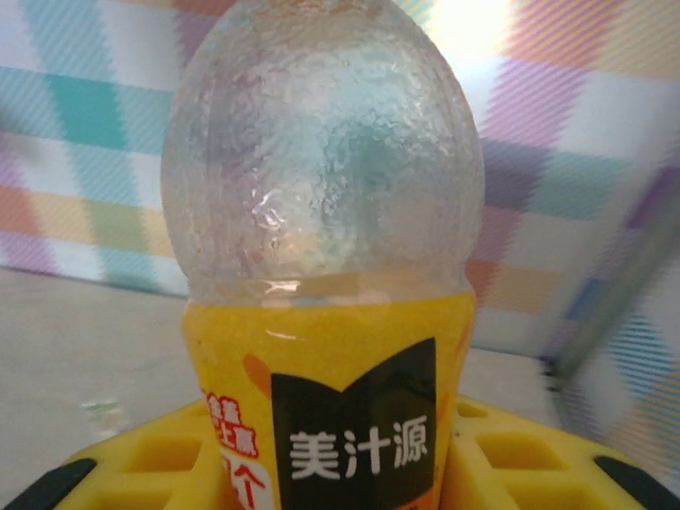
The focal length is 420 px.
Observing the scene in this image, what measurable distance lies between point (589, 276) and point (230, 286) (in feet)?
2.121

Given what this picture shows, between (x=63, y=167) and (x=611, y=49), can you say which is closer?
(x=611, y=49)

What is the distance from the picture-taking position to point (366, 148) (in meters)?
0.070

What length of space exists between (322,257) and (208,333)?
0.020 m

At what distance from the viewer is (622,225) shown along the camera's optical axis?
53.5cm

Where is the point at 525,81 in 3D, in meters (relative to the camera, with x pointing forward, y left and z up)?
(0.442, -0.203, 0.187)

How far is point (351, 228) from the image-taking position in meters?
0.067

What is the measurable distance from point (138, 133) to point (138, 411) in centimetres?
35.9

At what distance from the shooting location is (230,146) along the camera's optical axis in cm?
7.1

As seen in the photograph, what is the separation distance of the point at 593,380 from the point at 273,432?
72.2cm

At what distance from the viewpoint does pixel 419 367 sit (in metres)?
0.061

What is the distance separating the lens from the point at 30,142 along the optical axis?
0.558m

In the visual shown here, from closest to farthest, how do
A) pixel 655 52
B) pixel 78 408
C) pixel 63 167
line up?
pixel 655 52, pixel 78 408, pixel 63 167

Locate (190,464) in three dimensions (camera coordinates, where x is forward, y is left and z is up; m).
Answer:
(0.070, 0.024, -0.035)

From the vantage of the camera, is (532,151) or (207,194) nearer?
(207,194)

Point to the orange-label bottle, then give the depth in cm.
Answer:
(324,181), 6.8 cm

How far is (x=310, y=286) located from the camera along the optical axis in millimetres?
64

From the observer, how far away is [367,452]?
5.8 cm
